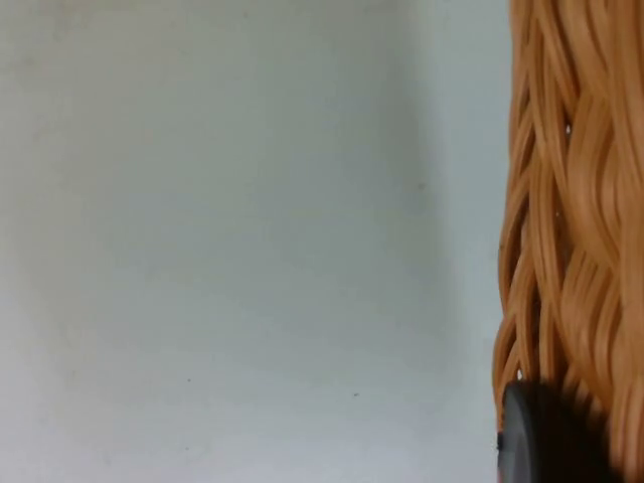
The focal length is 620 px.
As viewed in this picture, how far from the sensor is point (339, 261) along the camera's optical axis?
1.141 feet

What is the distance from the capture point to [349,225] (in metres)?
0.35

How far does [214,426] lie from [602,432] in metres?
0.25

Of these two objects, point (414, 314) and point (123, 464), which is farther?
point (414, 314)

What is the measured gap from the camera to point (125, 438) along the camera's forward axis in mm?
306

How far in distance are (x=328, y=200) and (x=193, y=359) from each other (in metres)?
0.11

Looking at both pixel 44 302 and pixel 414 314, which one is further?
pixel 414 314

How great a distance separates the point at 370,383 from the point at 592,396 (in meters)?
0.26

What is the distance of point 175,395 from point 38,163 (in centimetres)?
13.2

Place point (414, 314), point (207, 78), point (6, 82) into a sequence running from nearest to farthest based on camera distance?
point (6, 82), point (207, 78), point (414, 314)

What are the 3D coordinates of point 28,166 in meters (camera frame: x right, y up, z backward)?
(-0.141, 0.041, -0.296)

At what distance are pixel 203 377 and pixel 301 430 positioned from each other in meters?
0.06

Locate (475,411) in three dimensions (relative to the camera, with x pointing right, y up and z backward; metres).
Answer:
(0.090, -0.096, -0.375)

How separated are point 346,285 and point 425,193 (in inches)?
2.79

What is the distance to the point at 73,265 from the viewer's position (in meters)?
0.30

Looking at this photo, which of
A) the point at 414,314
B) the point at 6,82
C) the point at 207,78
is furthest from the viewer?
the point at 414,314

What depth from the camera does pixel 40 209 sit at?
0.974 ft

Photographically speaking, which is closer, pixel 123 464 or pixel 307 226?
pixel 123 464

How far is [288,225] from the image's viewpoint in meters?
0.34

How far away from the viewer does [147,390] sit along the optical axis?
310 mm

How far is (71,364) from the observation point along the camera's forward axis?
29.9cm

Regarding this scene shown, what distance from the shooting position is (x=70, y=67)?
11.96 inches

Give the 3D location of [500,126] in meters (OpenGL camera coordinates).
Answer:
(0.098, 0.071, -0.347)
